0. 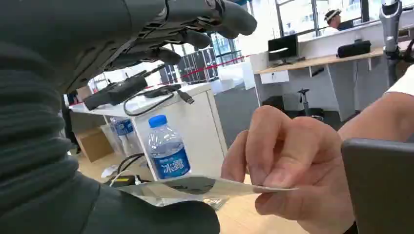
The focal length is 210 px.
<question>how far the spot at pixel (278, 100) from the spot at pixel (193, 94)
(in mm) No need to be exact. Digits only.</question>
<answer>2606</answer>
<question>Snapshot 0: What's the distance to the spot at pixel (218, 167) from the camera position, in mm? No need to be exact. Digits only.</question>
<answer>561</answer>
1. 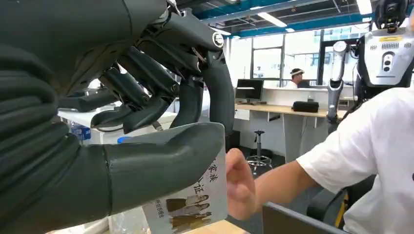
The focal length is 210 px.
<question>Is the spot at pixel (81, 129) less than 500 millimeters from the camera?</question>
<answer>no</answer>
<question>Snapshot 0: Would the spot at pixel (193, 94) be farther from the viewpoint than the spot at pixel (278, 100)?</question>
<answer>no</answer>
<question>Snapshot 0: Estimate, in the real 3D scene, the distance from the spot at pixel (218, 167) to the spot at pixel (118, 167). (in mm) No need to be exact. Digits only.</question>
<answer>422</answer>
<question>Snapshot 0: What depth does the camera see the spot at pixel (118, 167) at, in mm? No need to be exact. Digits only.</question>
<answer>780</answer>
